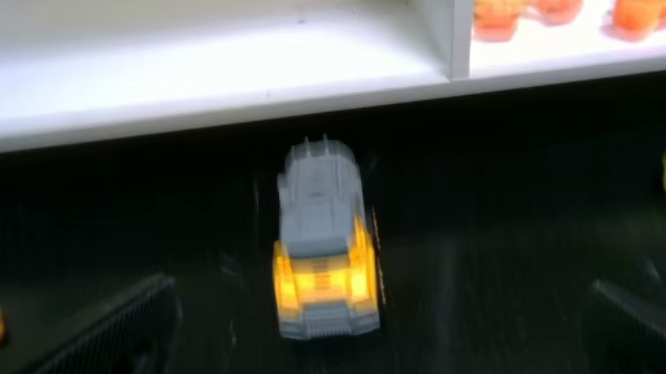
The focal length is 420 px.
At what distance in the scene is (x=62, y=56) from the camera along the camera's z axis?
0.42 metres

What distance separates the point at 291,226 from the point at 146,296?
14.3 cm

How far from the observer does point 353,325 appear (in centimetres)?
23.0

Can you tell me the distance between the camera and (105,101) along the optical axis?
0.33m

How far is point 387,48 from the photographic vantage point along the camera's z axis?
0.34m

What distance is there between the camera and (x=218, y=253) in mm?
322

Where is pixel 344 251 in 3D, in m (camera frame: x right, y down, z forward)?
(0.007, 0.034, 0.223)

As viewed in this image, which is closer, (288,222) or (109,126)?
(288,222)

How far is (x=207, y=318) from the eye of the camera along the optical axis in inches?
10.93

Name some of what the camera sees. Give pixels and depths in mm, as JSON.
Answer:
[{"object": "truck", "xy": [323, 248], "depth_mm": 222}]

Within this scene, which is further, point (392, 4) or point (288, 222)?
point (392, 4)

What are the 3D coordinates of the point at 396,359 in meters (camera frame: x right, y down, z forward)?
(0.037, 0.098, 0.240)

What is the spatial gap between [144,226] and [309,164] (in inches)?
6.81

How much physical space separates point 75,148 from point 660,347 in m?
0.50

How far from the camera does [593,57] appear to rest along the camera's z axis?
0.28 meters

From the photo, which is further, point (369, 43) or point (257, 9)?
point (257, 9)

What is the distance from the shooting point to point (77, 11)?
0.43 metres
